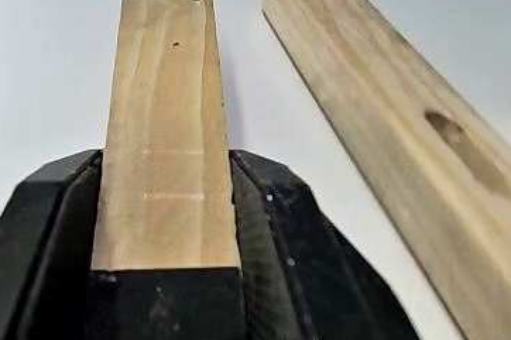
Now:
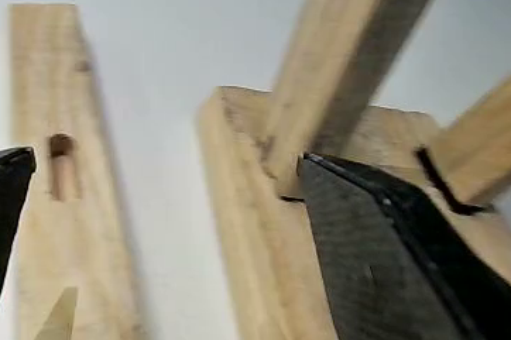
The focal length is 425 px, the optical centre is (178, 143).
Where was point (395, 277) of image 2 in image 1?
on the gripper
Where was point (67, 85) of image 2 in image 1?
[399, 56]
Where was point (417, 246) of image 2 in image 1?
on the gripper
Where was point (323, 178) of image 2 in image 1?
on the gripper
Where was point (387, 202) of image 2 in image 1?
on the gripper
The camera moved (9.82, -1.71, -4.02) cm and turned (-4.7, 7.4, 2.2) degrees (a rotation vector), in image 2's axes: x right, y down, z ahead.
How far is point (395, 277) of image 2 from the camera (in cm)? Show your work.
Same point in image 1: it moves with the camera, so can't triangulate
Depth ≈ 6.2 cm
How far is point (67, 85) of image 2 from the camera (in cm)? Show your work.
Same point in image 1: (399, 56)
Lens distortion: small
Without the rotation = (399, 56) rotated by (4.7, -7.4, -2.2) degrees = (333, 18)
Disparity in x = 333 − 67 = 266 px
Pixels from centre = 333 − 178 = 155 px
Depth = (focal length × move right − pixels from centre × move ahead) / disparity = (425 × 9.82 − 155 × (-4.02)) / 266 = (4173.5 − (-623.1)) / 266 = 4796.6 / 266 = 18.0 cm
